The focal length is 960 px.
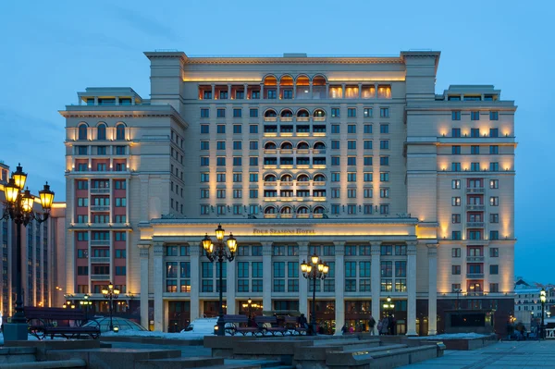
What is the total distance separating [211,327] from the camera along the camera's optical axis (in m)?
65.1

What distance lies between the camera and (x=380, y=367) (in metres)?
30.7

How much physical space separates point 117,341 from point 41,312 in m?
8.38

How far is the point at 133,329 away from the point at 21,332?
2989 centimetres

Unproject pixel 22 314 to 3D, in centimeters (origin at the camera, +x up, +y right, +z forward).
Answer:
(-402, -786, 2947)

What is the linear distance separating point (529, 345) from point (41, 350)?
48.9 meters

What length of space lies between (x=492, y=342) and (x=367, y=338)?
25119 mm

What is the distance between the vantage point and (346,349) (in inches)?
1326

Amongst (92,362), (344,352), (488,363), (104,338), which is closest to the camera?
(92,362)

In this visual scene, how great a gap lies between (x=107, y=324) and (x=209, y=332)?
273 inches

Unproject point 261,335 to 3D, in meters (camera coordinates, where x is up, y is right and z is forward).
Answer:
(-7.08, -0.76, 44.84)

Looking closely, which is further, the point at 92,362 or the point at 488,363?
the point at 488,363

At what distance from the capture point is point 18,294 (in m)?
30.5

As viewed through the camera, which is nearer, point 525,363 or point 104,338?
point 525,363

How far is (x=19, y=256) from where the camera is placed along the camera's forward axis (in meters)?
29.8

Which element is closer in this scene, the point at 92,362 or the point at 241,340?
the point at 92,362

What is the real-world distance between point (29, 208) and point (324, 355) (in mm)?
11653

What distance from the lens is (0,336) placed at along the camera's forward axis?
37594mm

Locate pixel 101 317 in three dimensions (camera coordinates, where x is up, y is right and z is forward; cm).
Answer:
(-856, -1132, 6138)

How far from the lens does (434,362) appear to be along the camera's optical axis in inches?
1444

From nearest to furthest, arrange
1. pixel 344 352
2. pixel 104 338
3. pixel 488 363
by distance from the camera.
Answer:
pixel 344 352 < pixel 488 363 < pixel 104 338

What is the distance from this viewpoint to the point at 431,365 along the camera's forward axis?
3438 cm

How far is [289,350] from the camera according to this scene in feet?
93.6
